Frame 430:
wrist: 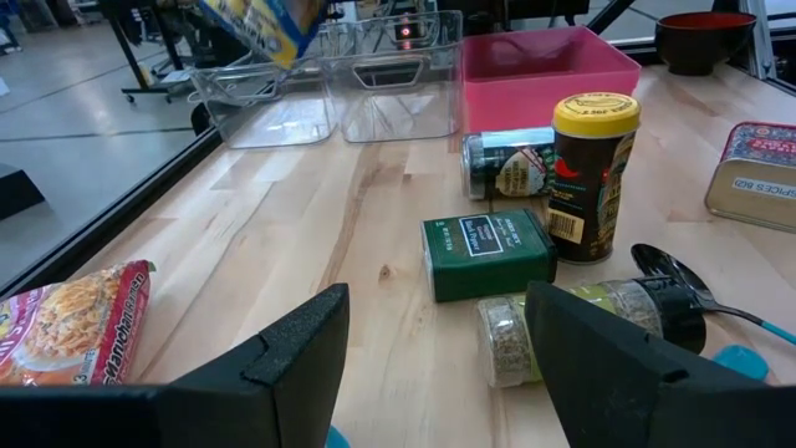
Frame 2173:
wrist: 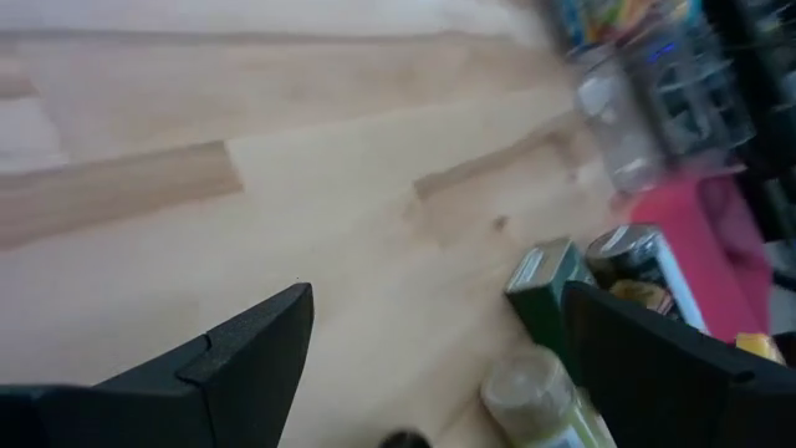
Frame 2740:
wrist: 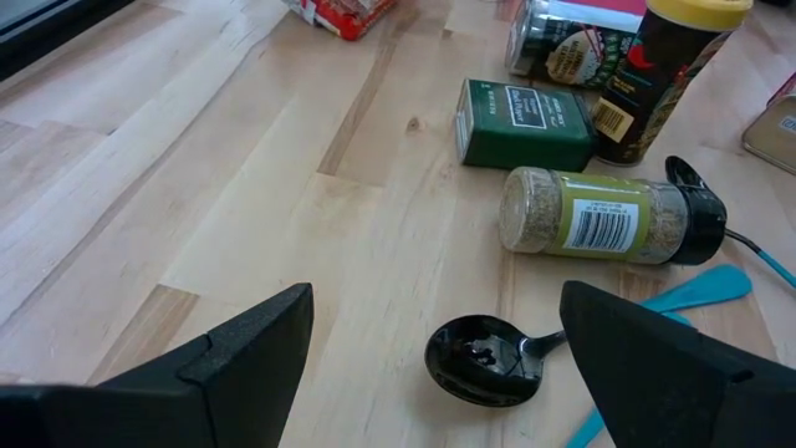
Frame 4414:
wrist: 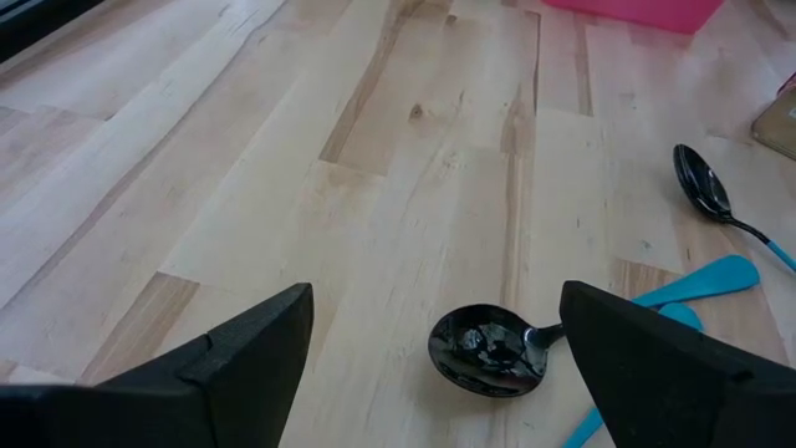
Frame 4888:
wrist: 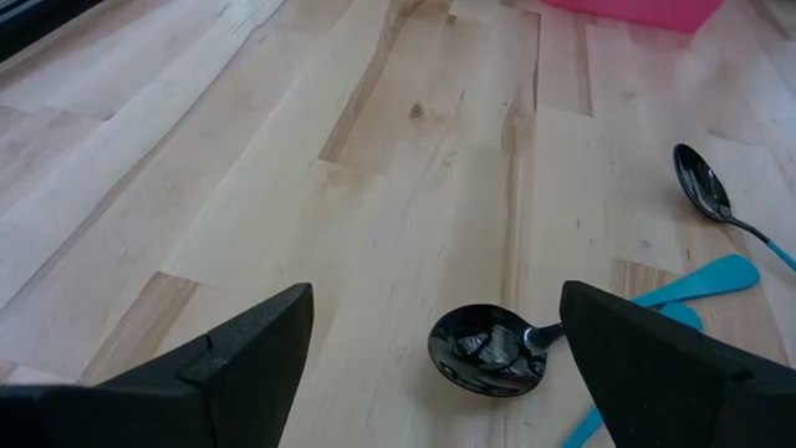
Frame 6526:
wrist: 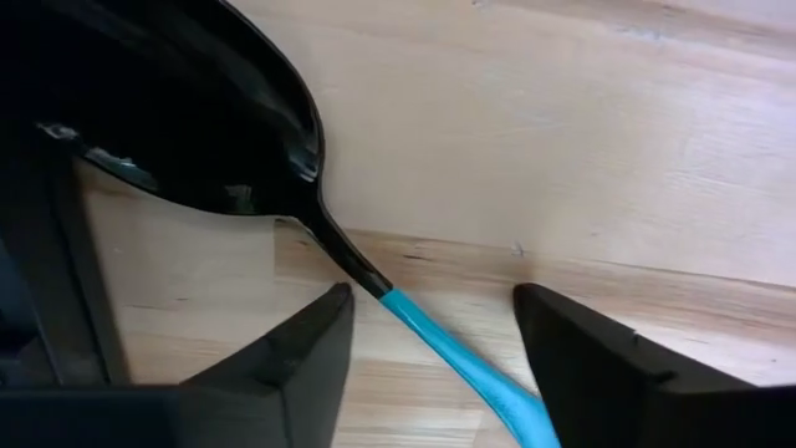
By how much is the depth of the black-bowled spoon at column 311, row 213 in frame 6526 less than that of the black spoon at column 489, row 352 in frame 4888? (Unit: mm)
64 mm

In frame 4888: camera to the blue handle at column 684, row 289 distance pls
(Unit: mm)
211 mm

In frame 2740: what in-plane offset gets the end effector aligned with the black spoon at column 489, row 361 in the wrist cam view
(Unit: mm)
right 25 mm, then down 49 mm

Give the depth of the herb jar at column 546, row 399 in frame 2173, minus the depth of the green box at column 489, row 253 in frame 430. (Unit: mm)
-68 mm

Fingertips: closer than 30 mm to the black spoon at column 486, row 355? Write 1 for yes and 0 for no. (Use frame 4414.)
0

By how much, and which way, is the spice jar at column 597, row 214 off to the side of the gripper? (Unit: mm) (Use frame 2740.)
right 85 mm

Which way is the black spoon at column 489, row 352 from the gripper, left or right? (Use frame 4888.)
right

